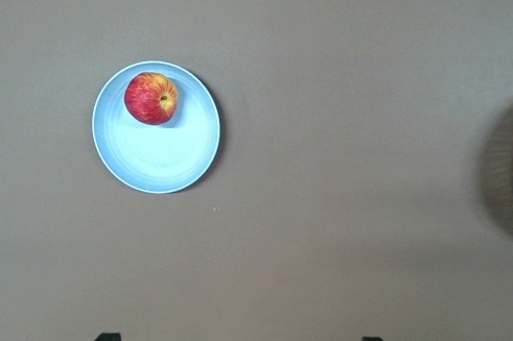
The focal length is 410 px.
Q: Tell me how wide the apple is. [centimetres]
A: 7.4 centimeters
